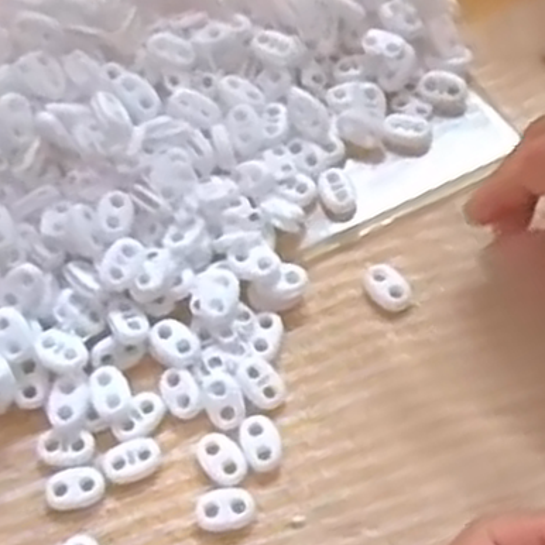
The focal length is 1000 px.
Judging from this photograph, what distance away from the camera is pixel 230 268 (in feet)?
1.332

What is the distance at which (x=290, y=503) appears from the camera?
0.380 m

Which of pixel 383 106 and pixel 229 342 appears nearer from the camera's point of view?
pixel 229 342

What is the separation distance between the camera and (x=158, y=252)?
40.7 cm

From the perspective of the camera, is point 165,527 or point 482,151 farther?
point 482,151

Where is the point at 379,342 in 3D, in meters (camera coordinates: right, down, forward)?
(0.044, 0.029, 0.410)

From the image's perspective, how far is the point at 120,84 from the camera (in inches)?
16.90

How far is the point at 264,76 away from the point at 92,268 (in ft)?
0.387

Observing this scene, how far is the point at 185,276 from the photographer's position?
41.1cm

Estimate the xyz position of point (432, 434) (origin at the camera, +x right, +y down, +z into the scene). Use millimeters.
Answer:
(62, 63, 389)

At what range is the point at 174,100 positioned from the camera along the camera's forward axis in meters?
0.433

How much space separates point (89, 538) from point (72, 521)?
0.010 m

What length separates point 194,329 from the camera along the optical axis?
0.405 m

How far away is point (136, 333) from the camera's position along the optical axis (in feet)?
1.321

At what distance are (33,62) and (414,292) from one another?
0.187 metres

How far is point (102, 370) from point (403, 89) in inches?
7.26

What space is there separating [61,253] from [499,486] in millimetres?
196

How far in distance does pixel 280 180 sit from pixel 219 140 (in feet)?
0.102

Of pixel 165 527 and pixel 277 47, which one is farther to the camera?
pixel 277 47

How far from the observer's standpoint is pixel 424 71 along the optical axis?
0.455 meters

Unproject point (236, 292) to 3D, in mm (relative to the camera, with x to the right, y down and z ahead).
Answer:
(-14, 8, 404)
